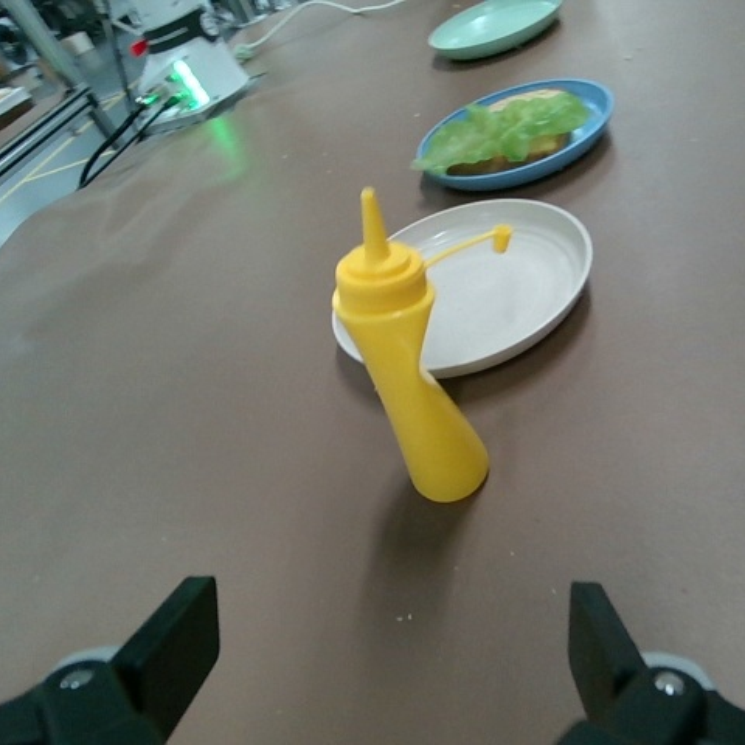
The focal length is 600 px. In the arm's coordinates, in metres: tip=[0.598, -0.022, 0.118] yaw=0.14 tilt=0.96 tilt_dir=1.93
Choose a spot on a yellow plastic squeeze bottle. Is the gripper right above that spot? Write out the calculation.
Yellow plastic squeeze bottle: at (384, 295)
Spot straight below the gripper: (506, 729)
Gap right in the picture: about -0.007 m
Gap up in the picture: about 0.127 m
Picture right, in the arm's axes = (cos(yaw), sin(yaw)) = (cos(0.14), sin(0.14)) = (0.990, 0.140)
Picture up, in the arm's axes = (-sin(yaw), cos(yaw)) = (-0.140, 0.990)
Move = gap right * picture right + gap up * picture up = -0.007 * (0.990, 0.140) + 0.127 * (-0.140, 0.990) = (-0.025, 0.125) m
New position = tip + move = (0.598, -0.022) + (-0.025, 0.125) = (0.573, 0.103) m
Distance to move = sqrt((-0.025)^2 + 0.125^2) = 0.127 m
Lined up (within 0.02 m)? 0.127 >= 0.02, so no
